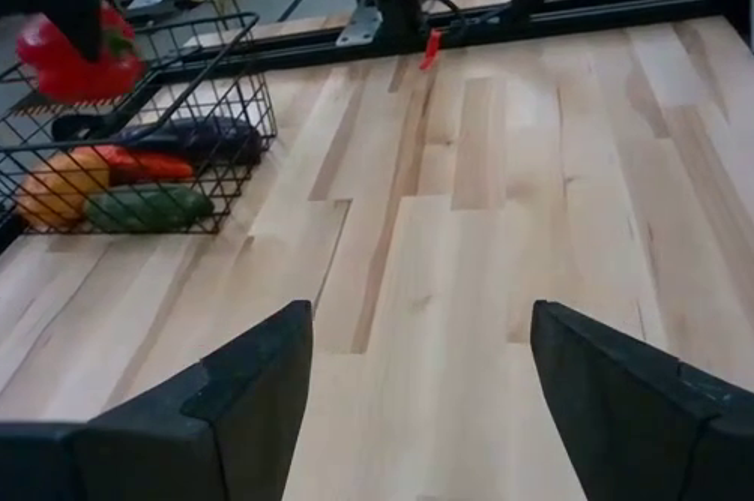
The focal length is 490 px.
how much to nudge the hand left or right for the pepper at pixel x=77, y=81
258 mm left
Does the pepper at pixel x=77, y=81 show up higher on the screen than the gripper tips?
yes
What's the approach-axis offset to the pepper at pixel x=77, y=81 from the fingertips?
about 316 mm
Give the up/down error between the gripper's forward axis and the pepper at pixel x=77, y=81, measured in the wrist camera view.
39 mm up
